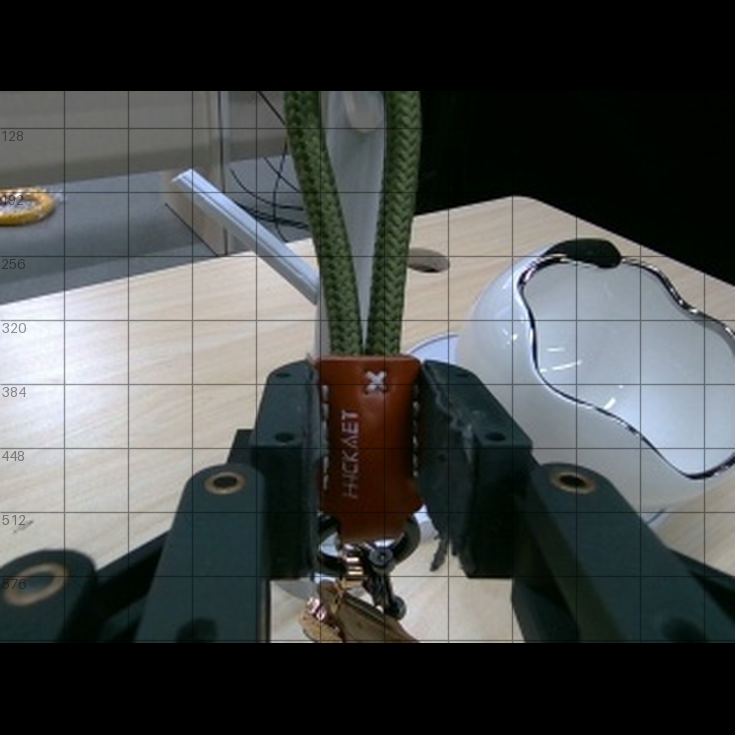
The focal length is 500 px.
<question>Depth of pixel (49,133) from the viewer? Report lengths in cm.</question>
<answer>114.3</answer>
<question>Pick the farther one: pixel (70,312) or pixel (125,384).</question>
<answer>pixel (70,312)</answer>
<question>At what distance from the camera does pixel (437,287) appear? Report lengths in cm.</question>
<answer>43.8</answer>
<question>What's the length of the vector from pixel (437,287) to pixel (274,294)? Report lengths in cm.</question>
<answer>14.2</answer>
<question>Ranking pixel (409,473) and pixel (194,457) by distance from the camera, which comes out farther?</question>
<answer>pixel (194,457)</answer>
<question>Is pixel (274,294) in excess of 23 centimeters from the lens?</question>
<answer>Yes</answer>
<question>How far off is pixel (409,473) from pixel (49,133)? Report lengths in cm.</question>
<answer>143.2</answer>
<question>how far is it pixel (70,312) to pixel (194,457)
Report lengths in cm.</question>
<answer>17.0</answer>
